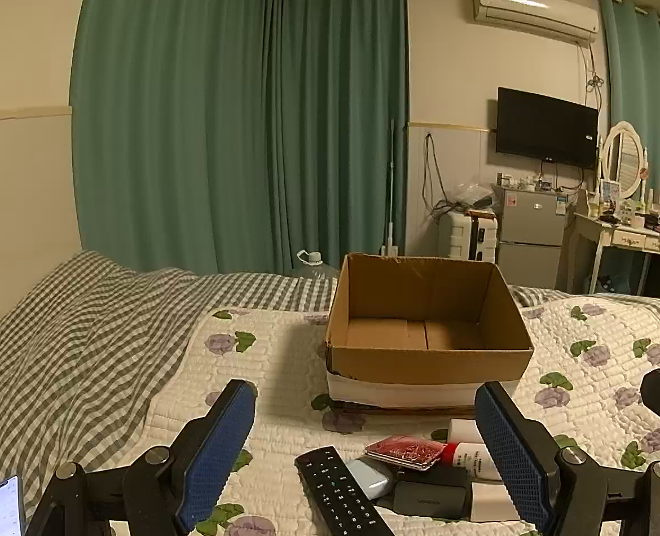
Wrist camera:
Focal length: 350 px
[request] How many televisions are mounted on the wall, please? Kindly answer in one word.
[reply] One
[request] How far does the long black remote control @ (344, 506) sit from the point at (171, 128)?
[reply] 144.9 cm
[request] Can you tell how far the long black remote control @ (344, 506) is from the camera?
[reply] 23.6 cm
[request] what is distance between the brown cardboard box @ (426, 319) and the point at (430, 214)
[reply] 178.8 cm
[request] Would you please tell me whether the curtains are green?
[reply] Yes, they are green.
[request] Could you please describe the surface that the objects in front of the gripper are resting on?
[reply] They are resting on a bed covered with a white quilted cloth with a floral pattern.
